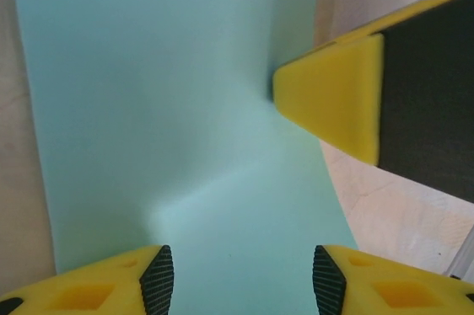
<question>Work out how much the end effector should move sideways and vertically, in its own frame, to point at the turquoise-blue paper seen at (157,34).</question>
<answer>left by 0.8 inches, then up by 2.3 inches</answer>
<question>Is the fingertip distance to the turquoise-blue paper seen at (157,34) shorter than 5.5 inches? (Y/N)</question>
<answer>Y</answer>
